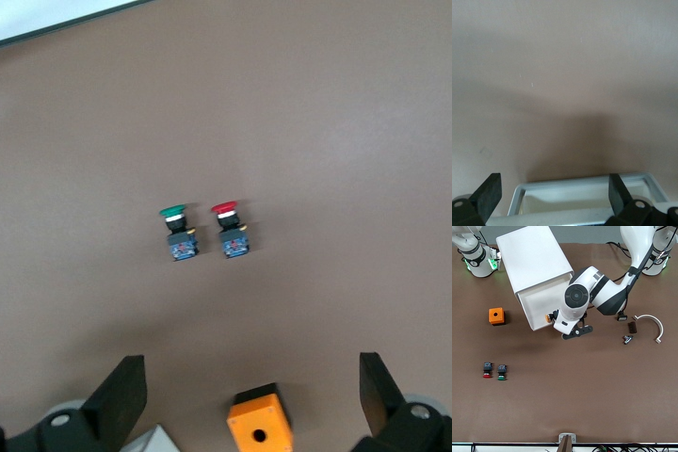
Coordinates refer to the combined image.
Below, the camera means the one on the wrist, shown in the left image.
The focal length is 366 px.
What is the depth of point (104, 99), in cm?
53.8
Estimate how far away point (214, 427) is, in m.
0.598
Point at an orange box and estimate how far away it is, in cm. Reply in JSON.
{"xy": [262, 423], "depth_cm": 52.3}
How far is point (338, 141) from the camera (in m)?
0.522
